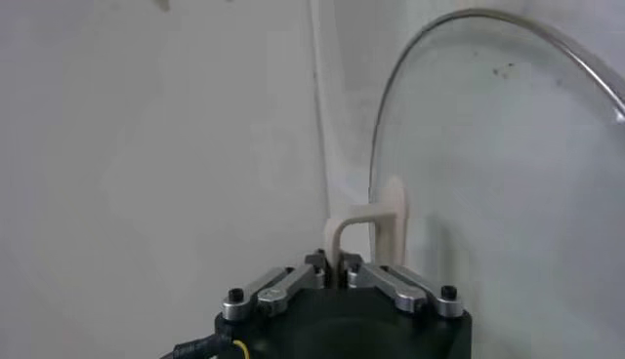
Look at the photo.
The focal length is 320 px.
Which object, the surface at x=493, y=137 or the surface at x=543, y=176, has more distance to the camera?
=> the surface at x=493, y=137
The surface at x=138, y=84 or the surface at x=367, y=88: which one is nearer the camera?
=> the surface at x=367, y=88
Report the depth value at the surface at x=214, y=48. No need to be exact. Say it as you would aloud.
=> twenty-two inches
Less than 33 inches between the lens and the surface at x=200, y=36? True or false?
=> true
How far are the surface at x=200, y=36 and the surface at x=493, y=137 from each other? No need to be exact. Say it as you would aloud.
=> twenty-one inches
